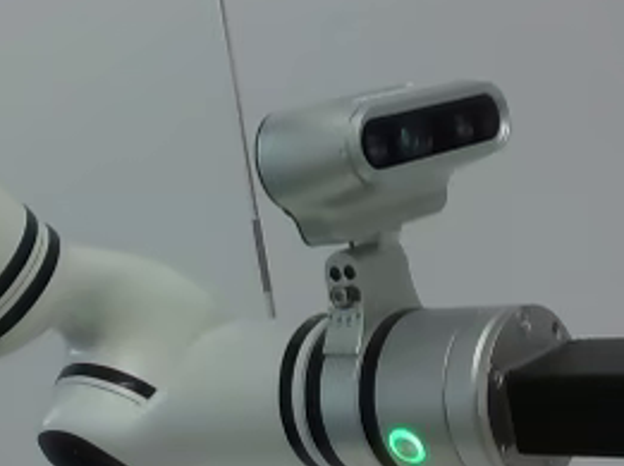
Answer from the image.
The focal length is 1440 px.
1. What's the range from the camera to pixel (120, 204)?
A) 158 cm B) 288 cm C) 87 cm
C
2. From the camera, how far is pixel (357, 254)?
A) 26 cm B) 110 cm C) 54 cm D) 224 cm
C
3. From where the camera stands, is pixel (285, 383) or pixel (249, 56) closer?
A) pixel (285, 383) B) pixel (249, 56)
A
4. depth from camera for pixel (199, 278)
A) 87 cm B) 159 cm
A
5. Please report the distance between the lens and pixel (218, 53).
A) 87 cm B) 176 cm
A
